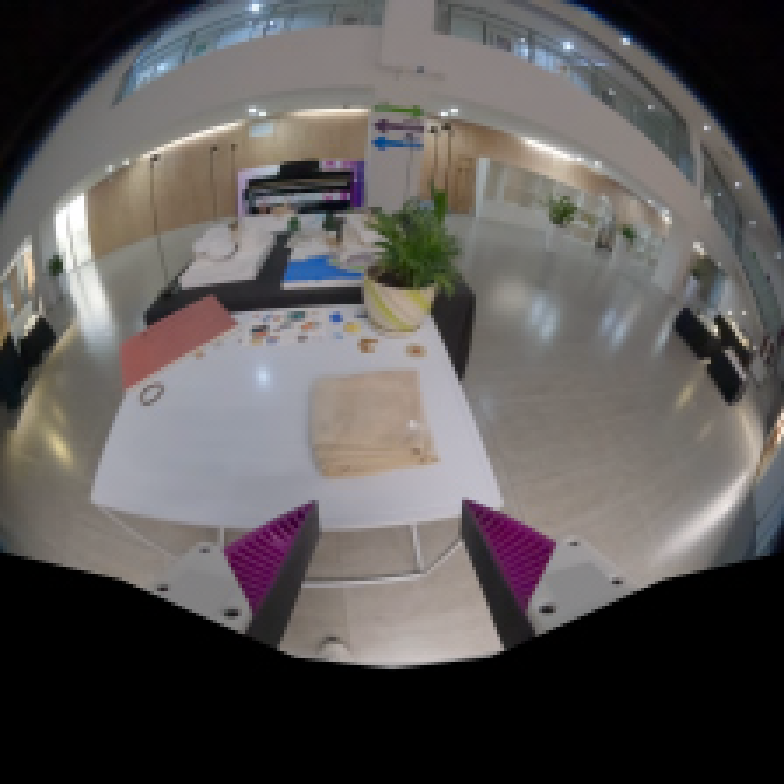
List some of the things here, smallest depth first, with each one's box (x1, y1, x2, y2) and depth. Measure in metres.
- folded beige cloth: [312, 371, 438, 476], 0.523 m
- potted green plant: [364, 189, 462, 332], 0.610 m
- red folder: [119, 294, 238, 388], 0.722 m
- potted green plant: [322, 214, 340, 238], 1.482 m
- potted green plant: [546, 196, 578, 252], 3.746 m

